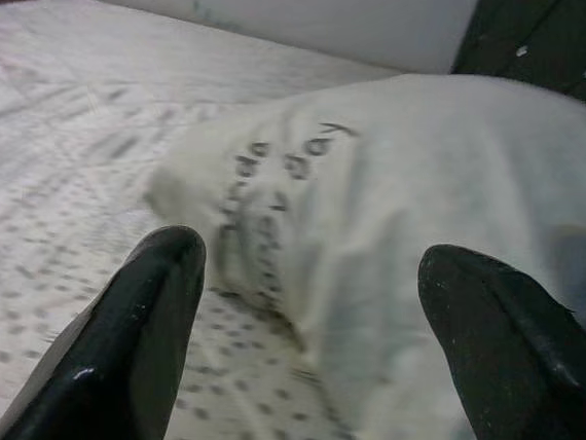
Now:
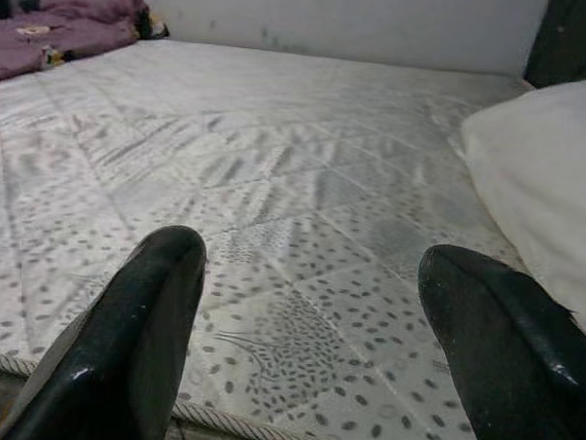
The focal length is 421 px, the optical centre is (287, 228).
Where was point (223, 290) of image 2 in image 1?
[71, 284]
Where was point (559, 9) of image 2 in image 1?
[482, 17]
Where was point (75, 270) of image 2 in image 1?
out of view
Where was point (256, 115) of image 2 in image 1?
[167, 90]
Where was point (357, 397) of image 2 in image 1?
[198, 410]
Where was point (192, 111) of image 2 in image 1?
[94, 79]
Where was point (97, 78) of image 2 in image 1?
out of view
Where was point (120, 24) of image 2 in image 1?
out of view
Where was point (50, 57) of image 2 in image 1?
out of view
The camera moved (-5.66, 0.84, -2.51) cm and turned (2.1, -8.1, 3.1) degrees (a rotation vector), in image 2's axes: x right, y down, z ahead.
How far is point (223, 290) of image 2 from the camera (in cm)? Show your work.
Same point in image 1: (71, 284)
Lens distortion: small
With the camera's turn undone = (71, 284) rotated by (-2.1, 8.1, -3.1) degrees = (144, 306)
Parallax in x = 144 − 223 = -79 px
Pixels from centre = 144 − 287 = -143 px
Depth = (focal length × move right − pixels from centre × move ahead) ÷ parallax = (421 × (-5.66) − (-143) × (-2.51)) ÷ (-79) = (-2382.86 − 358.93) ÷ (-79) = -2741.79 ÷ (-79) = 34.7 cm
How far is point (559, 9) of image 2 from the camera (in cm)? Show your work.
Same point in image 1: (482, 17)
Lens distortion: small
With the camera's turn undone = (482, 17) rotated by (-2.1, 8.1, -3.1) degrees = (543, 8)
Parallax in x = 543 − 559 = -16 px
Pixels from centre = 543 − 287 = 256 px
Depth = (focal length × move right − pixels from centre × move ahead) ÷ parallax = (421 × (-5.66) − 256 × (-2.51)) ÷ (-16) = (-2382.86 − (-642.56)) ÷ (-16) = -1740.3 ÷ (-16) = 108.8 cm
